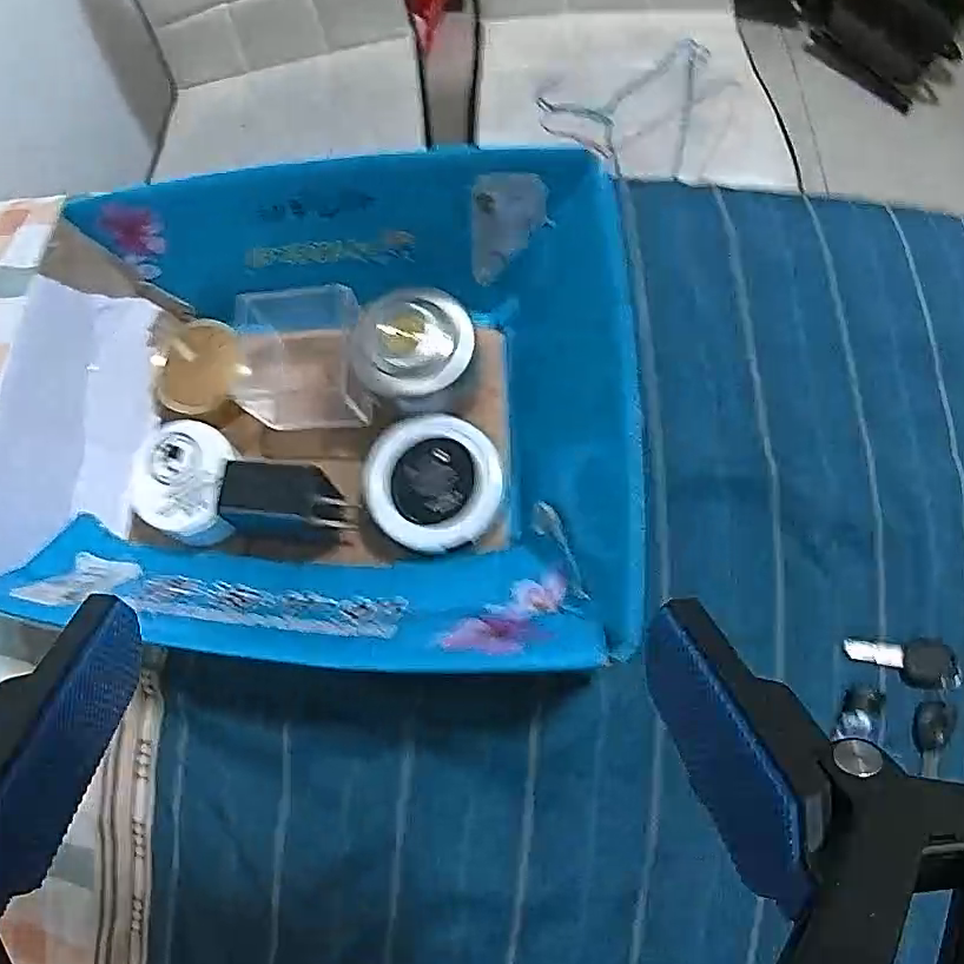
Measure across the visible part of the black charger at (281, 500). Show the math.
Real size ≈ 6.9 cm
Opposite edges: (218, 494), (346, 508)
Size in pixels = √((346 − 218)² + (508 − 494)²) = 129 px
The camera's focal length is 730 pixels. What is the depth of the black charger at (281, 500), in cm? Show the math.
Distance from the camera = focal length × real size ÷ size in pixels = 730 × 6.9 ÷ 129 = 39.0 cm
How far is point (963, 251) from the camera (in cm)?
38.6
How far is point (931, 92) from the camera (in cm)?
125.7
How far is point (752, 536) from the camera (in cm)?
36.2
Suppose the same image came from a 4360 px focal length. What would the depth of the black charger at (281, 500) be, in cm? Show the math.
Distance from the camera = focal length × real size ÷ size in pixels = 4360 × 6.9 ÷ 129 = 233.2 cm
